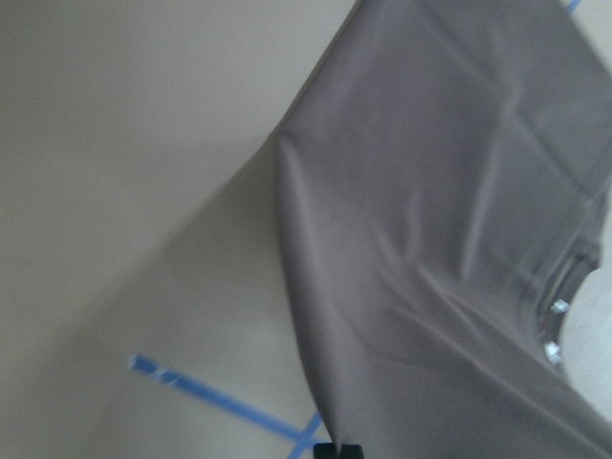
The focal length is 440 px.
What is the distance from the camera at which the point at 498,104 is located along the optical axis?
391 millimetres

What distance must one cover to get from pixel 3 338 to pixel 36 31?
185 millimetres

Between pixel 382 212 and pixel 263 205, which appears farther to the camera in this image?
pixel 382 212

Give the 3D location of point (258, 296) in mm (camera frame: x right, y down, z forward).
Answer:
(-36, 48, 332)

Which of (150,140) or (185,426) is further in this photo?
(185,426)

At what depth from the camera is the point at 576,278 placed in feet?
1.514

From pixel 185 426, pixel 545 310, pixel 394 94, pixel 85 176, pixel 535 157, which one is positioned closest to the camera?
pixel 85 176

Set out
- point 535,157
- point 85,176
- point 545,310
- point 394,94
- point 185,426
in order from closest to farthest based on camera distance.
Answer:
point 85,176 < point 185,426 < point 394,94 < point 535,157 < point 545,310

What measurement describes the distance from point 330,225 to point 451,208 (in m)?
0.120

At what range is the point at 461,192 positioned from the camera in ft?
1.278

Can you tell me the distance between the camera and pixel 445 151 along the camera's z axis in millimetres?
379

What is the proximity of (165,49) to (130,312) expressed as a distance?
17.3 cm

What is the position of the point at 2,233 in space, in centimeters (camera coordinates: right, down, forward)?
(-18.1, 0.1, 26.4)

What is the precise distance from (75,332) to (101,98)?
149 mm

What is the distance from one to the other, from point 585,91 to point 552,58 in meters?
0.056

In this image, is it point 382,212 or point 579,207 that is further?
point 579,207

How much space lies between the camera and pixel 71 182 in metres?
0.274

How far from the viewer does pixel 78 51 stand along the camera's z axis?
265 millimetres

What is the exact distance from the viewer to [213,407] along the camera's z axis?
332mm

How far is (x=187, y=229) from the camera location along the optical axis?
305 mm

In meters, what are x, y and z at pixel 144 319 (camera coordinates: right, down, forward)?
(-0.110, 0.060, 0.303)

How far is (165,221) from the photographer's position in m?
0.298

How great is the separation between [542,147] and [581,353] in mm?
236
